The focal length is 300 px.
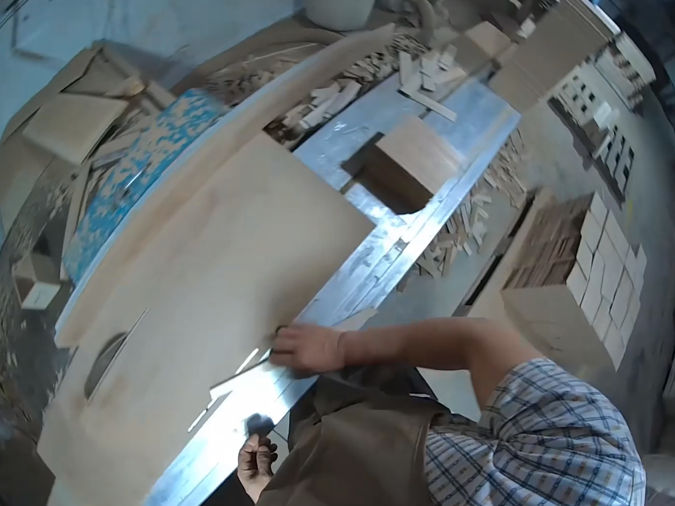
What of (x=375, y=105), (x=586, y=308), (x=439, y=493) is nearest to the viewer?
(x=439, y=493)

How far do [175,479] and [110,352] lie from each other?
337mm

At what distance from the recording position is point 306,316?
59.0 centimetres

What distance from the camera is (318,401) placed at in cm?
52.0

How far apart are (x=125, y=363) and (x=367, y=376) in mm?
593

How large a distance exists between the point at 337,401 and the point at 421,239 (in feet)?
1.288

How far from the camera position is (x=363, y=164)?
65.5 centimetres

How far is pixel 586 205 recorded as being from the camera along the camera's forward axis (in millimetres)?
1187

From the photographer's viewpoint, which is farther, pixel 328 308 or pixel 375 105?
pixel 375 105

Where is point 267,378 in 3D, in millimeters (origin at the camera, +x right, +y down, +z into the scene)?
(-145, 256, 563)

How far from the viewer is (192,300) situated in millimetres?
569

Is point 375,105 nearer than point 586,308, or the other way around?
point 375,105

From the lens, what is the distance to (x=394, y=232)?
2.159 feet

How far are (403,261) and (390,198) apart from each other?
0.476ft

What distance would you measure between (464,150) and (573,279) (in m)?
0.787

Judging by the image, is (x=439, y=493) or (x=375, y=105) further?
(x=375, y=105)

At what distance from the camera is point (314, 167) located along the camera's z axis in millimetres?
654

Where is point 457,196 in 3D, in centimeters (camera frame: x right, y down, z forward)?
(29.9, -14.7, 70.0)

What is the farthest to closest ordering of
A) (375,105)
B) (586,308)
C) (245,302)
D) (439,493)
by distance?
(586,308), (375,105), (245,302), (439,493)

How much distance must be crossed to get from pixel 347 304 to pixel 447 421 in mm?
336

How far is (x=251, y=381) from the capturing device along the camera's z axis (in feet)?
1.828

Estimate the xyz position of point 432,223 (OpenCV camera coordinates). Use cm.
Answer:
(22.0, -7.1, 66.8)

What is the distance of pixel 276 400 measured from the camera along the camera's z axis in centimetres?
55.5
